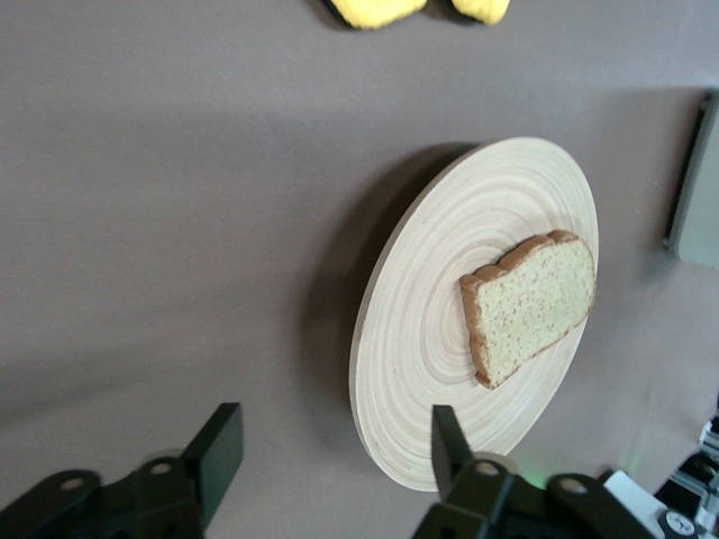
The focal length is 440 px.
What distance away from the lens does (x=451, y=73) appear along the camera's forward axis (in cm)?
31.2

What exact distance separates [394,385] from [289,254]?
13.3 centimetres

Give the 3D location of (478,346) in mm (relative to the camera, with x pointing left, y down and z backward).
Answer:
(-101, 63, -382)

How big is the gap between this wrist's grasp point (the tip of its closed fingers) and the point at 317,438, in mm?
180

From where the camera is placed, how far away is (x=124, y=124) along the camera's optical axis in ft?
0.663

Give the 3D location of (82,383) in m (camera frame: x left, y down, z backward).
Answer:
(0.144, 0.056, -0.221)

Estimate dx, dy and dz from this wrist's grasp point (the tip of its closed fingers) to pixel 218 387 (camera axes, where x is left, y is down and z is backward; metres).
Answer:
(0.079, 0.008, -0.104)

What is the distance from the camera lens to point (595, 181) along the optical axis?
1.576ft

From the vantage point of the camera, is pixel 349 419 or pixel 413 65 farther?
pixel 349 419

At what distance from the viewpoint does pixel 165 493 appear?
0.328 ft

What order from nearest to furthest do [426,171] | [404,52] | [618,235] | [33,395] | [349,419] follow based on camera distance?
1. [33,395]
2. [404,52]
3. [426,171]
4. [349,419]
5. [618,235]

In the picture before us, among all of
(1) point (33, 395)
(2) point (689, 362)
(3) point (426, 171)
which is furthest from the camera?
(2) point (689, 362)

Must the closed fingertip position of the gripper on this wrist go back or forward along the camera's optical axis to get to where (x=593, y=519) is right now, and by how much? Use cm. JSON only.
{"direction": "back", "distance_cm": 7.3}

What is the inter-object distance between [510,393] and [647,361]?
0.476m

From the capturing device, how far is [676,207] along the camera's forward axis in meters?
0.642

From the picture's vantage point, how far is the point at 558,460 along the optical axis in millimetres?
636

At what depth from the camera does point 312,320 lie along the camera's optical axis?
0.980 feet

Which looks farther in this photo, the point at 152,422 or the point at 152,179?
the point at 152,422

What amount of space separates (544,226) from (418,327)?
15.9 cm

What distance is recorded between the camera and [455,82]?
0.318 m

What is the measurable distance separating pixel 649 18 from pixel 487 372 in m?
0.411

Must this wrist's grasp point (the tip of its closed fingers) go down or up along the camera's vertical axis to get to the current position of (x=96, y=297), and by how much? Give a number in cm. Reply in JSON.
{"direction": "up", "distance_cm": 5.1}

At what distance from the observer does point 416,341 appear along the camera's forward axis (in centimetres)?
34.4

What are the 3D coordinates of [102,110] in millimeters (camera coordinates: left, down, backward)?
(118, -74, -196)

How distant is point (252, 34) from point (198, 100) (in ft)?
0.150

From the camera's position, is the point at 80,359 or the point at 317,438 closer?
the point at 80,359

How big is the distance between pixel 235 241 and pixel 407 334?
14.9cm
